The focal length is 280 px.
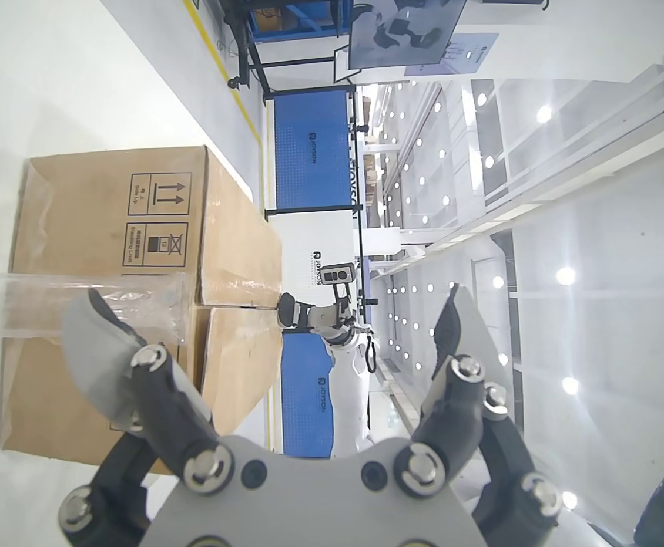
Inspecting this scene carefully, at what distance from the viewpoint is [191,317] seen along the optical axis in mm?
182

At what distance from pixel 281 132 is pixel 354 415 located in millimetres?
3516

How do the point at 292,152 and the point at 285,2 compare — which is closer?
the point at 285,2

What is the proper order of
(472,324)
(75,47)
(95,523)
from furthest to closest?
1. (75,47)
2. (472,324)
3. (95,523)

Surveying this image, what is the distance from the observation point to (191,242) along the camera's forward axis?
0.629 feet

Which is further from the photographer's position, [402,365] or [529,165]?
[402,365]

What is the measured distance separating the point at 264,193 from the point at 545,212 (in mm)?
4275

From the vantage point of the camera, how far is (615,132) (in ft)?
10.95

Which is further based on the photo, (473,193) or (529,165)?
(473,193)

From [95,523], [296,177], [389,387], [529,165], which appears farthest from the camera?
[389,387]

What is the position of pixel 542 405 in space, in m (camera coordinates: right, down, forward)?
(3.196, 2.004, 4.231)

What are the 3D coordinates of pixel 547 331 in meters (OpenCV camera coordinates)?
(3.258, 0.871, 4.272)

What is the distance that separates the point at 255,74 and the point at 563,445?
246.04 inches

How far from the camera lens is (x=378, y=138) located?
19.095 ft

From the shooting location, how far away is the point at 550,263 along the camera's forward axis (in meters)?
4.29

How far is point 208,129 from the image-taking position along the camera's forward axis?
192.1cm

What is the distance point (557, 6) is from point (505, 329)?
4411 mm

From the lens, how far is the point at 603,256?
3.71 metres

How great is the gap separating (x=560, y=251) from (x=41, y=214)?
17.606 feet

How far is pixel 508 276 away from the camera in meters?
4.98

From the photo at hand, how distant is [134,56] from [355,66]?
2.68m

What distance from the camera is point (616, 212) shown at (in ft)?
11.95

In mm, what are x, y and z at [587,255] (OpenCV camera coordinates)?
(3493, -246, 3852)
